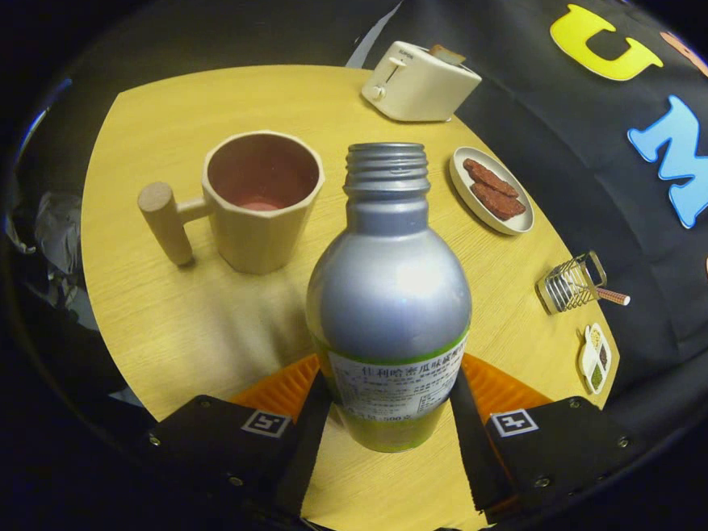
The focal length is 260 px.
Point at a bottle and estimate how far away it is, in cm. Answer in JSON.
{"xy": [389, 290], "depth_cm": 7.6}
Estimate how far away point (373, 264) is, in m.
0.08
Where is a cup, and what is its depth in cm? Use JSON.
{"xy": [263, 177], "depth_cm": 22.1}
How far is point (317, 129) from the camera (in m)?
0.37
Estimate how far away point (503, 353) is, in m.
0.29
